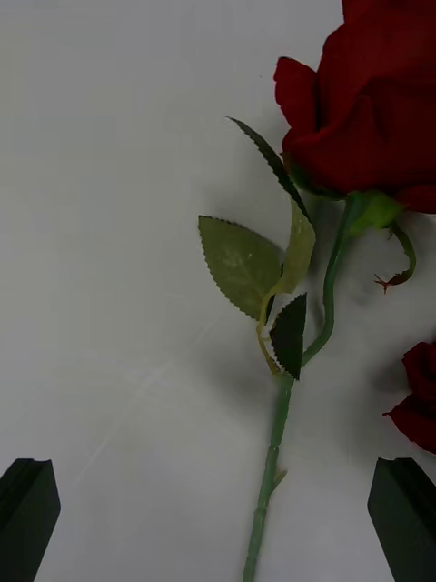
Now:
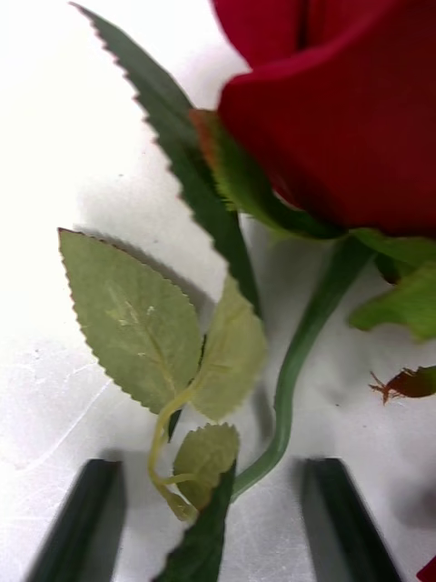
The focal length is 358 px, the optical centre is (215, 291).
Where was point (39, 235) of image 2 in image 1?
[187, 223]
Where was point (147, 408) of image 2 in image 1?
[249, 316]
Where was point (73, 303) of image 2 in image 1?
[205, 257]
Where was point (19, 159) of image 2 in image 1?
[175, 184]
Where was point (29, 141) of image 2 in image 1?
[180, 174]
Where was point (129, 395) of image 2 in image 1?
[238, 308]
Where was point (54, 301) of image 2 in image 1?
[196, 258]
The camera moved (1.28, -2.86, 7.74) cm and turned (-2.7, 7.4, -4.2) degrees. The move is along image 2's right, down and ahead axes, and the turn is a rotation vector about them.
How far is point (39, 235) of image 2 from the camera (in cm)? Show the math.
In image 1: (187, 223)
Lens distortion: small
Without the rotation = (187, 223) rotated by (2.7, -7.4, 4.2) degrees = (145, 200)
Disparity in x = 145 − 39 = 106 px
Pixels from centre = 145 − 215 = -70 px
Depth = (focal length × move right − pixels from centre × move ahead) ÷ disparity = (358 × 1.28 − (-70) × 7.74) ÷ 106 = (458.24 − (-541.8)) ÷ 106 = 1000.04 ÷ 106 = 9.4 cm
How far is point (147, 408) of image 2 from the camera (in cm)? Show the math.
In image 1: (249, 316)
Lens distortion: small
Without the rotation = (249, 316) rotated by (2.7, -7.4, 4.2) degrees = (201, 300)
Disparity in y = 300 − 408 = -108 px
Pixels from centre = 300 − 291 = 9 px
Depth = (focal length × move down − pixels from centre × move ahead) ÷ disparity = (358 × (-2.86) − 9 × 7.74) ÷ (-108) = (-1023.88 − 69.66) ÷ (-108) = -1093.54 ÷ (-108) = 10.1 cm
